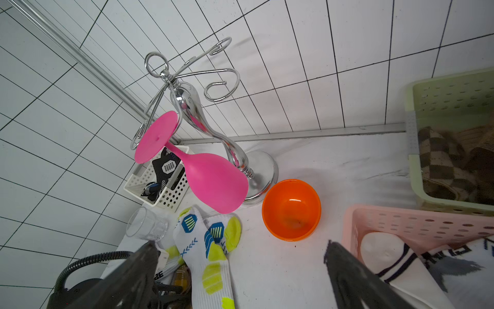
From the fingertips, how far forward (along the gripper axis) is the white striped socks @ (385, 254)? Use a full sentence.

Along the gripper's pointing direction, the white striped socks @ (385, 254) lie ahead of the fingertips by 10.6 centimetres.

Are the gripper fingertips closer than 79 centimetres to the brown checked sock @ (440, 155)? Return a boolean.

True

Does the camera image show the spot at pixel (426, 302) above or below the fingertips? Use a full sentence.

The spot at pixel (426, 302) appears below the fingertips in the camera image.

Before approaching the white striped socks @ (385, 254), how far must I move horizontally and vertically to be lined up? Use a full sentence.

Lining the jaws up with the white striped socks @ (385, 254) requires a translation of 21.4 centimetres right and 15.0 centimetres down.

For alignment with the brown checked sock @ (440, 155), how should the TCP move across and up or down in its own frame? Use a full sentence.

The sideways and vertical offset from the gripper's axis to the brown checked sock @ (440, 155) is 31.0 centimetres right and 3.2 centimetres down.

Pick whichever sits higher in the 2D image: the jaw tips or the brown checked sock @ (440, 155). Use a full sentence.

The brown checked sock @ (440, 155) is higher in the 2D image.

